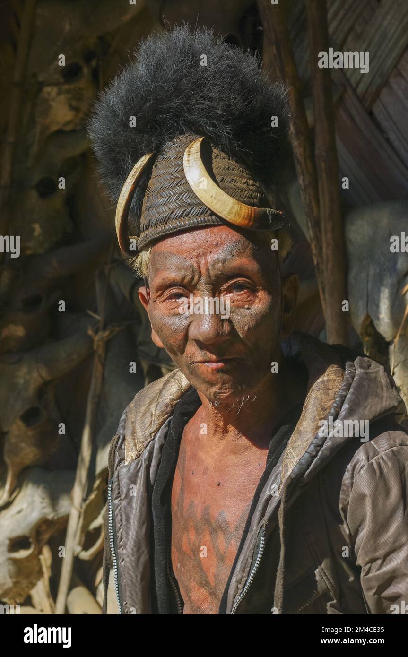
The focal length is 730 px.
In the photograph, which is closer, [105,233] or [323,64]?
[323,64]

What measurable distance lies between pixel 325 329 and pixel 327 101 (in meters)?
0.89

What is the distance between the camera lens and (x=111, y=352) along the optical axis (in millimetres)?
3484

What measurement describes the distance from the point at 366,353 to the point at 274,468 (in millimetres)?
1248

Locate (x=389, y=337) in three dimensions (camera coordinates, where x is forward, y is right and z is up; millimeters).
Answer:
(2543, 642, -32)

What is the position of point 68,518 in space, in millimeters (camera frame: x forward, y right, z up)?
(3420, -632, -884)

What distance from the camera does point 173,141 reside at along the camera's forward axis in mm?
1603

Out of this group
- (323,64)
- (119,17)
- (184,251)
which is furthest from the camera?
(119,17)

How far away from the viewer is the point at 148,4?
305 centimetres

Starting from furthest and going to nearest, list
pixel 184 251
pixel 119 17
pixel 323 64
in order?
pixel 119 17 → pixel 323 64 → pixel 184 251

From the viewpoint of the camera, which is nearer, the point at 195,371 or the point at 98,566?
the point at 195,371

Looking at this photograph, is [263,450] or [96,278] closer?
[263,450]

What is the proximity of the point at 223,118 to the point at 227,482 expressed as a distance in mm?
798

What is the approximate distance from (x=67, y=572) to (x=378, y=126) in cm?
236

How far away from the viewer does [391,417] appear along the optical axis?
5.03ft

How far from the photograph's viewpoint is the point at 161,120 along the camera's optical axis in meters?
1.59

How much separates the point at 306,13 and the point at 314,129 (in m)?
0.43

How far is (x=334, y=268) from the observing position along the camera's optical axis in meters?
2.62

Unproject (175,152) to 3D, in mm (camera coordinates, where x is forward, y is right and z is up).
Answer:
(1577, -61, 378)

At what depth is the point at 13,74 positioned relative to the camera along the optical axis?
3.34 m

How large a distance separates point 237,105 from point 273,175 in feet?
0.62

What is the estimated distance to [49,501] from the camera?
340cm

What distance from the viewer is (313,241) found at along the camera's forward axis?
2676 millimetres
